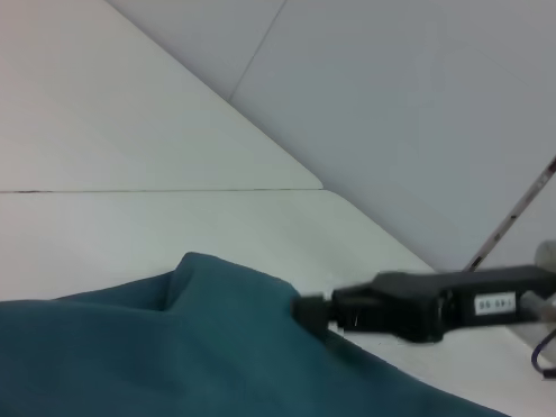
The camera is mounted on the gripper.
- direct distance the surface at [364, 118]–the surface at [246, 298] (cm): 46.1
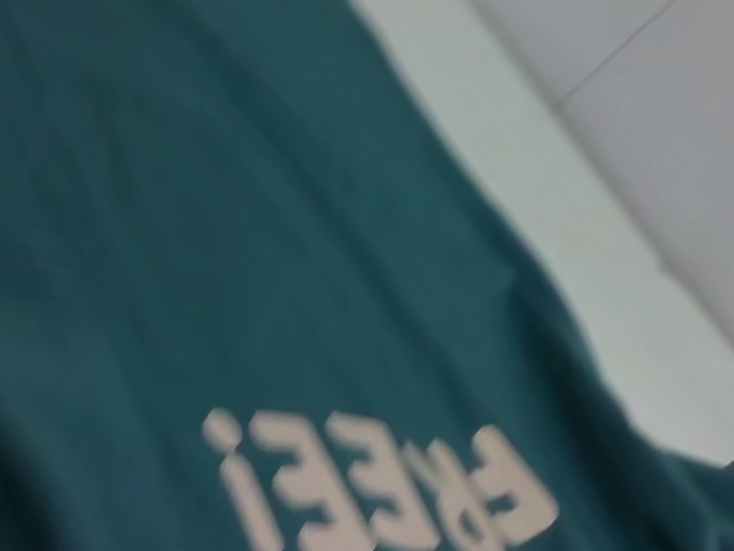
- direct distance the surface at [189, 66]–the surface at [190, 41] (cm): 2.6
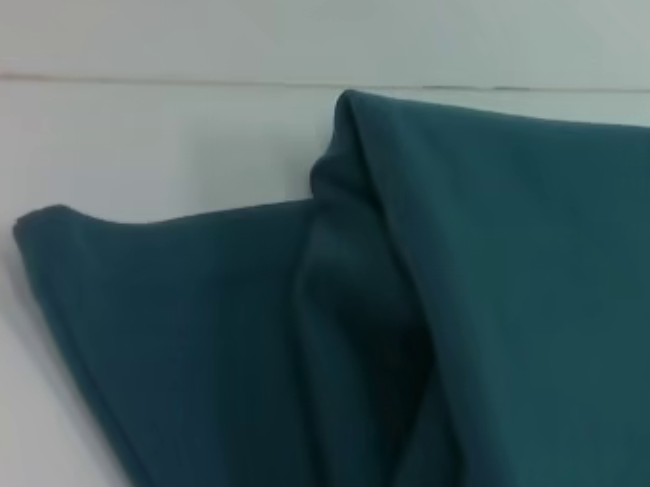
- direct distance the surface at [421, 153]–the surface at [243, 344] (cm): 9.7
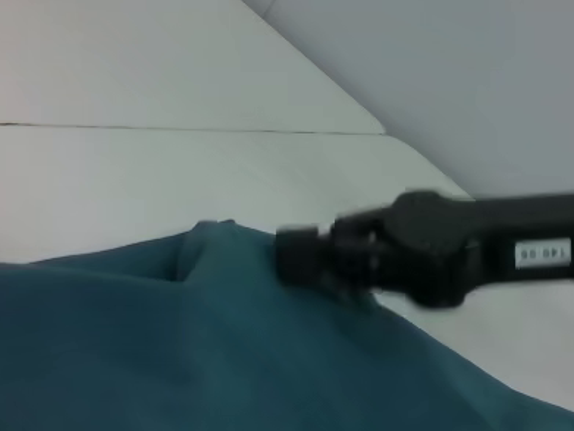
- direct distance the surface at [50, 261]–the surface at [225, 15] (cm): 51.6
